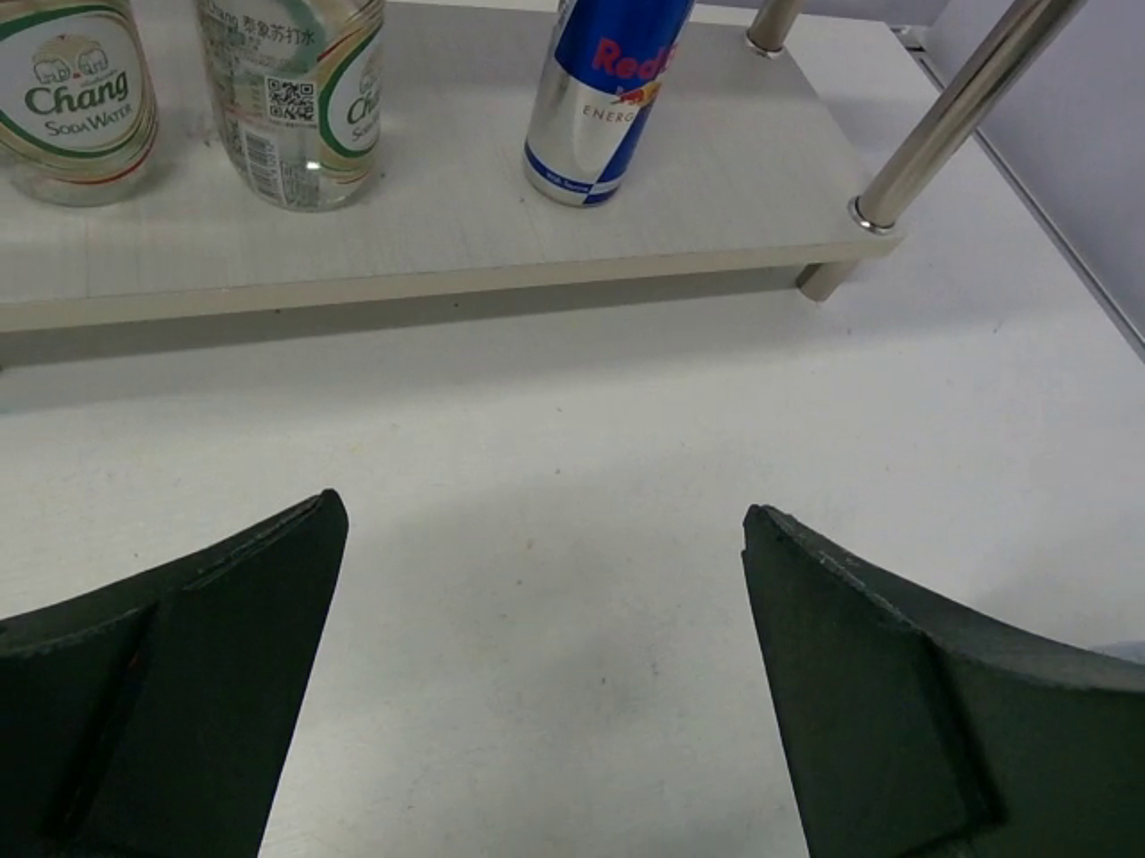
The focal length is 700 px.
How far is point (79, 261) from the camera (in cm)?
26.4
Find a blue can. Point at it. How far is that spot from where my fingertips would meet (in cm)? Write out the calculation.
Where the fingertips would meet: pixel (542, 516), depth: about 14.9 cm
Blue can: pixel (600, 108), depth: about 29.9 cm
Ahead = object depth - fingertip depth = 29.9 - 14.9 = 15.0 cm
Right of the fingertips: about 1.9 cm
Down from the fingertips: about -15.7 cm
Distance = sqrt(ahead^2 + right^2 + down^2) = sqrt(15.0^2 + 1.9^2 + (-15.7)^2) = 21.8 cm
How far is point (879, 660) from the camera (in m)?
0.08
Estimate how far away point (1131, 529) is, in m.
0.43
